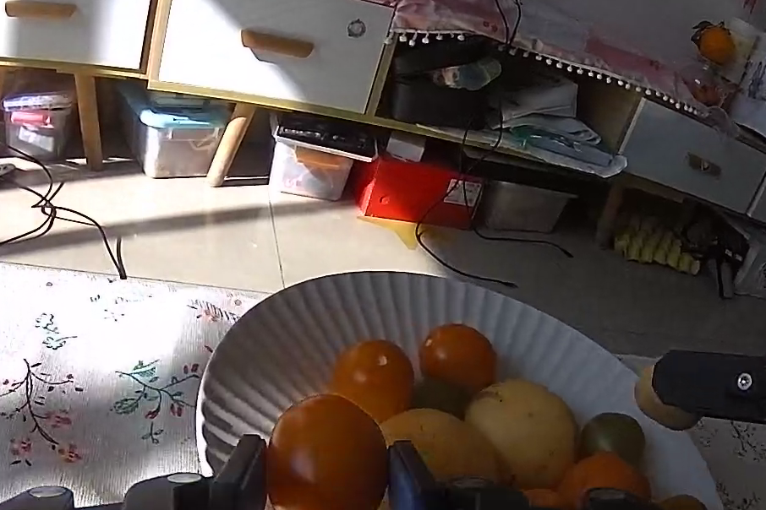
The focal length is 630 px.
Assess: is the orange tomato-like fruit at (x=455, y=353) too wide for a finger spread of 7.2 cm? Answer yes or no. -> No.
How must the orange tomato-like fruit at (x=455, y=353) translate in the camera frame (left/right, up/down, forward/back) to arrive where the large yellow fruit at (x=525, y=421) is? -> 2.2 cm right, 2.4 cm down, 2.4 cm back.
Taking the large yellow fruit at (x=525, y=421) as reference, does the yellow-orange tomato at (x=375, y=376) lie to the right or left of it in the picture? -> Left.
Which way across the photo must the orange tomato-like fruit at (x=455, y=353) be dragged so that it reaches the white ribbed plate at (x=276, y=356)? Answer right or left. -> Left.
